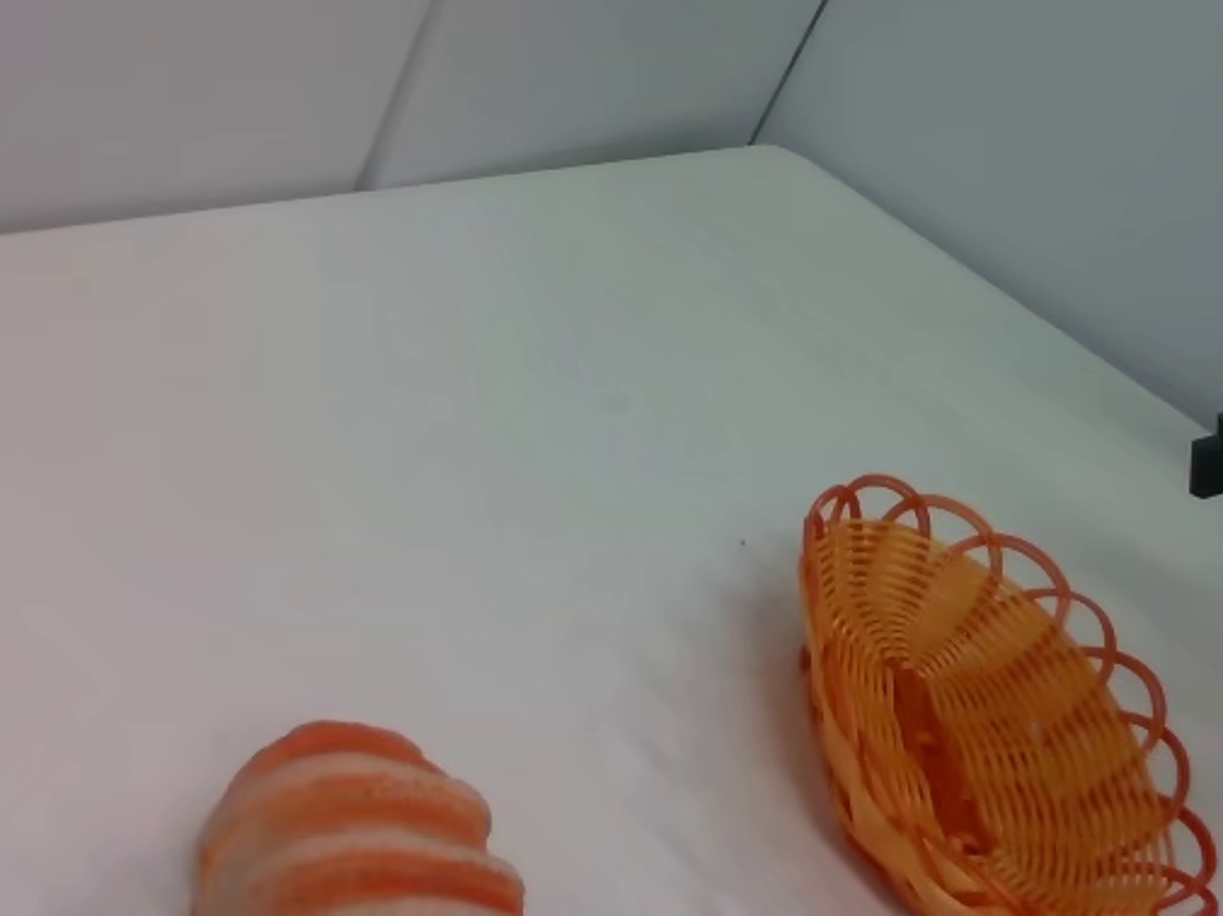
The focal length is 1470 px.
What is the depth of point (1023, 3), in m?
0.860
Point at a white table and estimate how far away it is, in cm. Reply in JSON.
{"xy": [463, 410], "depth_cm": 50.6}
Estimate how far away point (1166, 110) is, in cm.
83.3
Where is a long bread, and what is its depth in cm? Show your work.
Position in the image: (352, 829)
Endpoints: (207, 819), (490, 819)
Size in the image = 490 − 207 = 283 px
True size ≈ 5.5 cm
Distance from the camera = focal length × true size ÷ size in the image = 1470 × 5.5 ÷ 283 = 28.6 cm
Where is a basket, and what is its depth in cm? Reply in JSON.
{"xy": [994, 725], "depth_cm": 46.1}
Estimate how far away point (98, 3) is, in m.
0.447
